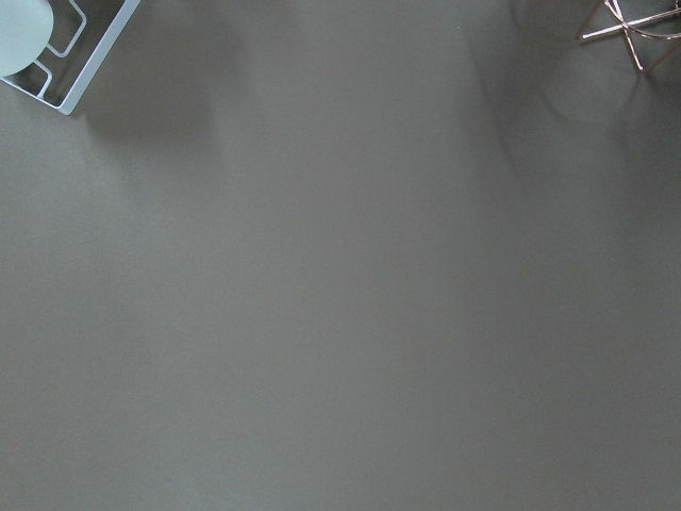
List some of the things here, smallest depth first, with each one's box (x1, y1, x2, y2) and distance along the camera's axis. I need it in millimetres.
- white plate: [0, 0, 54, 77]; 352 mm
- white dish rack: [2, 0, 140, 115]; 444 mm

